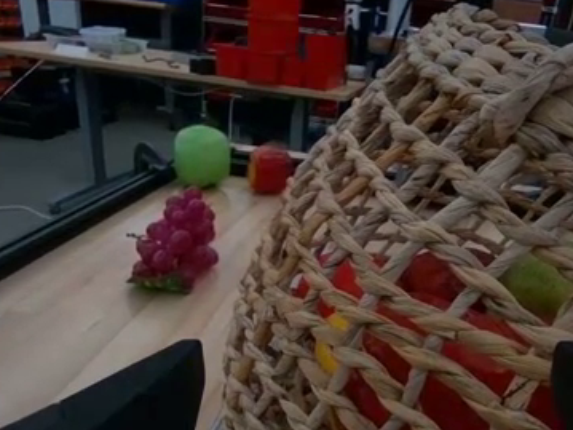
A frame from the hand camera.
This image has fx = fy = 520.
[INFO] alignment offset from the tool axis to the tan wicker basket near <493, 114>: 1 inch to the right, 2 inches up
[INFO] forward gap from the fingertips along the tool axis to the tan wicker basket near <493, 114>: 2 inches
